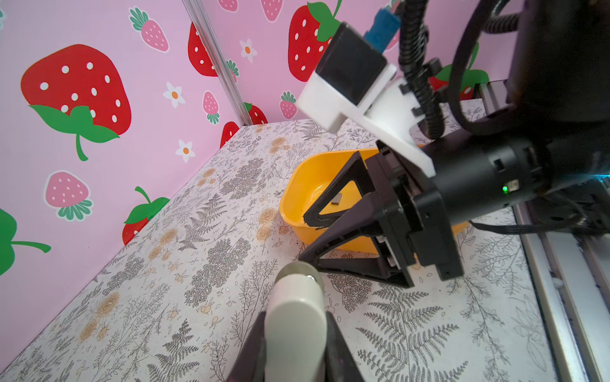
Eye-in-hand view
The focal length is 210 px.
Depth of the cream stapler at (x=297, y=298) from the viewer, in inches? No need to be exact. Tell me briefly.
Maybe 3 in.
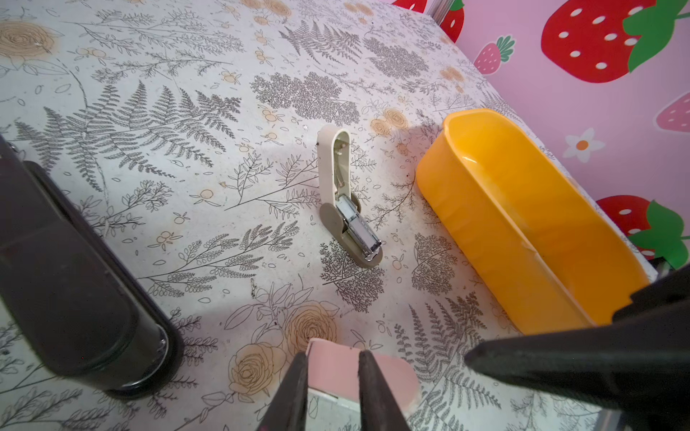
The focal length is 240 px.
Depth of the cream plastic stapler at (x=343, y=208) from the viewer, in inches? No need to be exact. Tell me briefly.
Maybe 8 in.
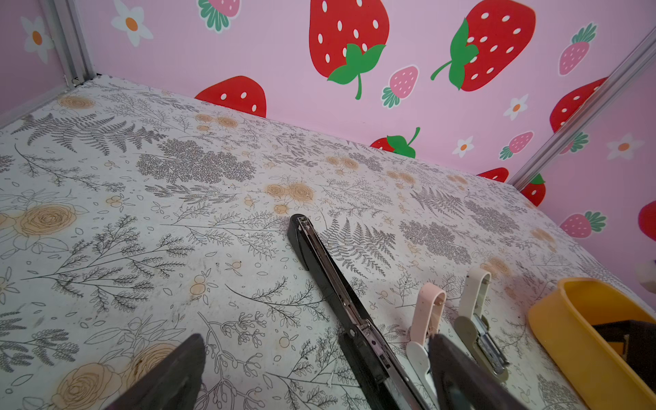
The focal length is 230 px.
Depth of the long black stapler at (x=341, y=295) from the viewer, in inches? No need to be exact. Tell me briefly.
Maybe 9 in.
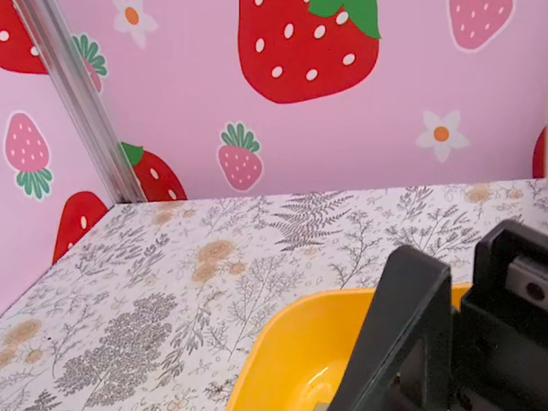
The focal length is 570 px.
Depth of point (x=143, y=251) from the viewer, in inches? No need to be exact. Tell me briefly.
Maybe 29 in.
